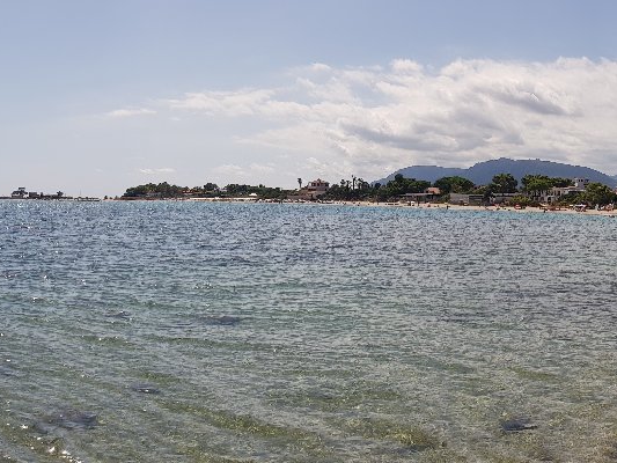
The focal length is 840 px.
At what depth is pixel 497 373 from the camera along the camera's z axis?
37.4 feet

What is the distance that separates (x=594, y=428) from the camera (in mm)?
8783

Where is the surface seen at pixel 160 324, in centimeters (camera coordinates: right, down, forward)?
(-272, 171, 1540)

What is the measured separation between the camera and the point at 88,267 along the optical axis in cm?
2860

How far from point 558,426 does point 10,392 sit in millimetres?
6220

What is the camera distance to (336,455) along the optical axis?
308 inches

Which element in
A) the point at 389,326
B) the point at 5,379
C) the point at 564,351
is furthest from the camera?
the point at 389,326

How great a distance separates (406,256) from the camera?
3704cm

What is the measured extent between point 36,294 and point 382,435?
1364cm

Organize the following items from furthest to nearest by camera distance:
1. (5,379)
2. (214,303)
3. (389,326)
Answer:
(214,303), (389,326), (5,379)

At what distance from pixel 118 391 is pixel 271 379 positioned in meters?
1.96

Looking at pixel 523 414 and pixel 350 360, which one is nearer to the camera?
pixel 523 414

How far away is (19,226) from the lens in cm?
7739

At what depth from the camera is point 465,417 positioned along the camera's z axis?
915cm

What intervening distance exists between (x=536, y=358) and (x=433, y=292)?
9.34 meters

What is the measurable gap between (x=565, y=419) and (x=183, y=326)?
786 centimetres

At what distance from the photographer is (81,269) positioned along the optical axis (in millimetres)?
28085

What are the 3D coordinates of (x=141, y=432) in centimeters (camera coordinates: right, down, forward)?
(-167, 201, 840)

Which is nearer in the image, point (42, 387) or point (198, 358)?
point (42, 387)

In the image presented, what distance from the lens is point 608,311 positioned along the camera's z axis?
17917mm

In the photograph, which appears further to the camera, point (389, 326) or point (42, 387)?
point (389, 326)

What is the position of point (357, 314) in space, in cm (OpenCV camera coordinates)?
(99, 168, 1714)

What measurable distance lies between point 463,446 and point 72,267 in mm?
22416
